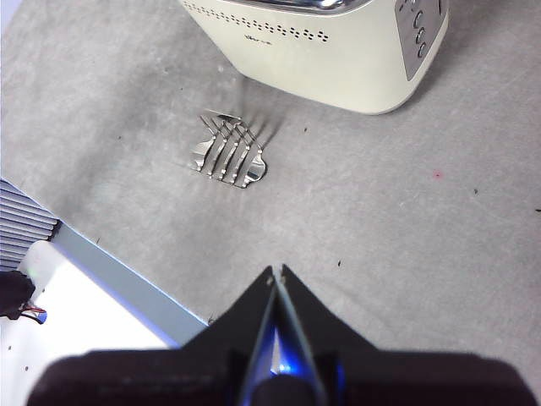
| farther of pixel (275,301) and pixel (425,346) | pixel (425,346) |
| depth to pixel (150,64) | 60.4 cm |
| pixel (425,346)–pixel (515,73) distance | 28.0 cm |
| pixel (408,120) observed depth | 41.0 cm |
